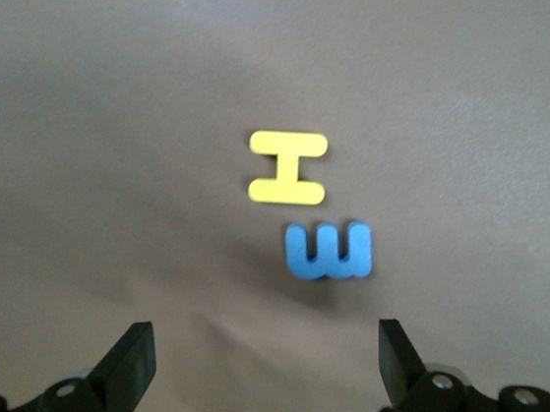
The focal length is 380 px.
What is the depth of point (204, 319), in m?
0.183
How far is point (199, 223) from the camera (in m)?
0.175
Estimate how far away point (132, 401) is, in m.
0.127
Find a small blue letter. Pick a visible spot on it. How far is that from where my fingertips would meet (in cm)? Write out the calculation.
Where the fingertips would meet: pixel (267, 325), depth ≈ 16.4 cm
Small blue letter: pixel (329, 250), depth ≈ 16.7 cm
Ahead = object depth - fingertip depth = 16.7 - 16.4 = 0.3 cm
Right of the fingertips ≈ 2.7 cm
Down from the fingertips ≈ -3.2 cm
Straight-line distance = √(ahead² + right² + down²) = √(0.3² + 2.7² + (-3.2)²) = 4.2 cm
